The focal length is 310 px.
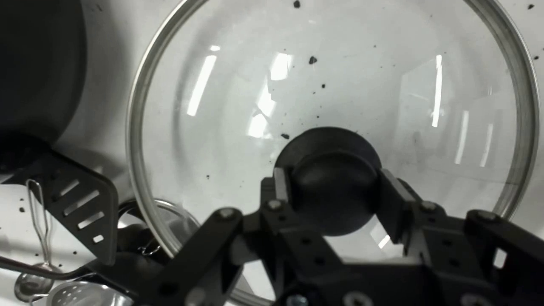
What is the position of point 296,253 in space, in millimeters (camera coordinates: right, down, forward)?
(7, 29, 92)

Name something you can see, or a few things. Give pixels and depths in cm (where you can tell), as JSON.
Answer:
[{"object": "glass lid", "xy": [340, 85]}, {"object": "dark knob", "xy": [335, 208], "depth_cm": 15.2}]

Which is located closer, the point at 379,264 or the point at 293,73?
the point at 379,264

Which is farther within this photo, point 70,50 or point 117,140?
point 117,140

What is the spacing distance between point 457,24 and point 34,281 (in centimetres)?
42.6

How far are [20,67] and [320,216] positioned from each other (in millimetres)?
188

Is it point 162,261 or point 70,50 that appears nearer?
point 70,50

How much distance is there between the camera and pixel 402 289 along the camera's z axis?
0.284ft

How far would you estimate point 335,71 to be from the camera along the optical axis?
0.225 meters

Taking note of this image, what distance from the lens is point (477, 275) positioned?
0.083 meters

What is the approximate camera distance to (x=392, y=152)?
24.5 cm

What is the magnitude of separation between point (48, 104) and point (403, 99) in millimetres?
245

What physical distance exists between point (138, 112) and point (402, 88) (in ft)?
0.608

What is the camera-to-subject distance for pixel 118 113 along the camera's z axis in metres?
0.259

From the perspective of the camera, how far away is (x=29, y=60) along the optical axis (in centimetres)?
18.3

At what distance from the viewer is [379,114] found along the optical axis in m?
0.233

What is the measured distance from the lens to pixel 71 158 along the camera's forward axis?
0.275m

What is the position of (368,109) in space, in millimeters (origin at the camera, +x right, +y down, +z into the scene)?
(72, -34, 232)
